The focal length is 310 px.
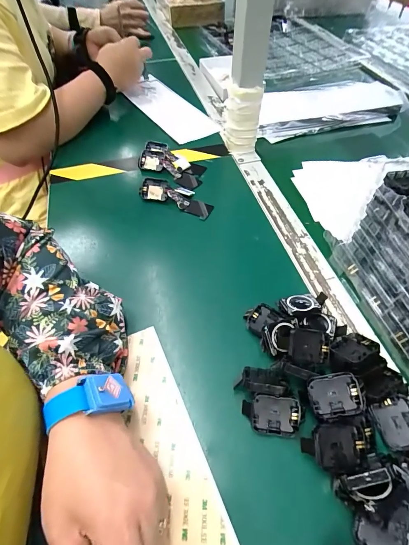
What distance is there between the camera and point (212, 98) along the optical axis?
0.66m

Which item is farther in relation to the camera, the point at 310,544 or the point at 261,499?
the point at 261,499

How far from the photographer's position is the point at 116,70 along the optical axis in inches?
28.14

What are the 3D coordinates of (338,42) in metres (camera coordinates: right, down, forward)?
(0.358, -0.614, 0.828)

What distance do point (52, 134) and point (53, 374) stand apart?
0.43 m

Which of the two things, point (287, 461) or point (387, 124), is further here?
point (387, 124)

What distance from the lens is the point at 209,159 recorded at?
0.53 m

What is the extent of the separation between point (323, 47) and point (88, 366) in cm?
100.0

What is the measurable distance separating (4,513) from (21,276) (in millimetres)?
174

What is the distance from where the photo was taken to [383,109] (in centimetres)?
62.1

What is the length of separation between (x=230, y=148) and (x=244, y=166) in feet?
0.15

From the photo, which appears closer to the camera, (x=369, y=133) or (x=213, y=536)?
(x=213, y=536)

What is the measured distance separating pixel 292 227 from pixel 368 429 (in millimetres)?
253

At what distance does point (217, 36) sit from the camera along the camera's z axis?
91.2 cm

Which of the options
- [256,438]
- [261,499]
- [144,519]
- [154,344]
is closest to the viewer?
[144,519]

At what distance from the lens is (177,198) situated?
0.45 metres

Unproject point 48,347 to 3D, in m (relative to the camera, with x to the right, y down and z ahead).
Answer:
(-0.121, 0.058, 0.242)

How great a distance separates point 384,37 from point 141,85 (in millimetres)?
670

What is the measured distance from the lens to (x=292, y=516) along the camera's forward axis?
235 mm

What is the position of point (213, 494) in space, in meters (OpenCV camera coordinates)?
(0.007, 0.176, 0.246)

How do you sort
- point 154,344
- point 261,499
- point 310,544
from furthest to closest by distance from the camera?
point 154,344
point 261,499
point 310,544

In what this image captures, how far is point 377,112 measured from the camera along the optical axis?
2.038 feet

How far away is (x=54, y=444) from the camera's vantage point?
0.21 meters
